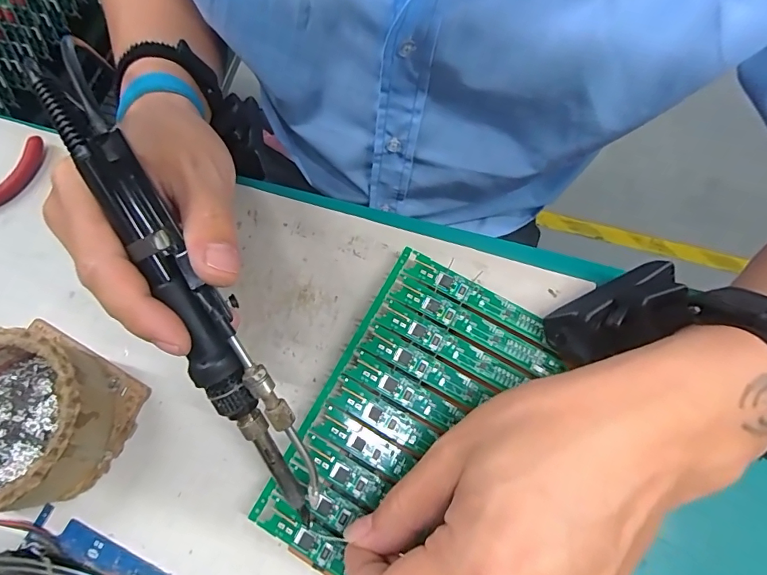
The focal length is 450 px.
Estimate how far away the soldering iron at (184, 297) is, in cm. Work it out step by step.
Opposite edges: (63, 63), (311, 518)
Actual span across the line of sight ~ 21.3 cm
Span in the image = sqrt((311 - 63)**2 + (518 - 63)**2) = 518 px
Distance from the camera = focal length * actual span / span in the image = 450 * 21.3 / 518 = 18.5 cm
